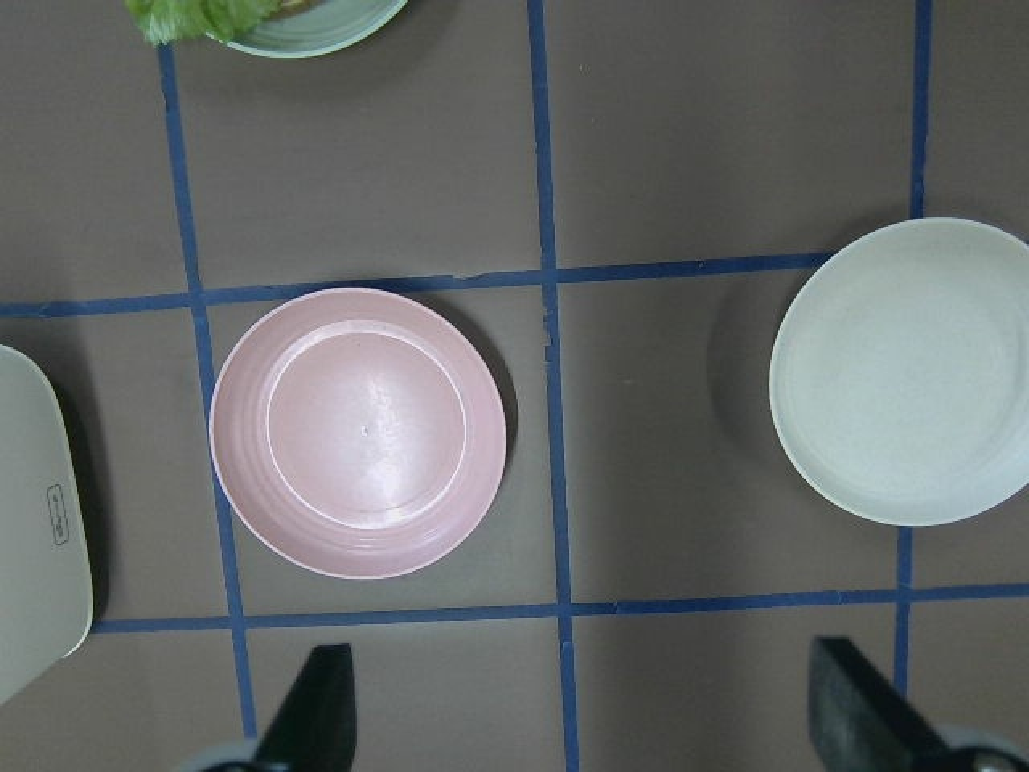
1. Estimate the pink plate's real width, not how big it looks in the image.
8.0 inches
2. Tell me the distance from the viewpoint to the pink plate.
20.8 inches
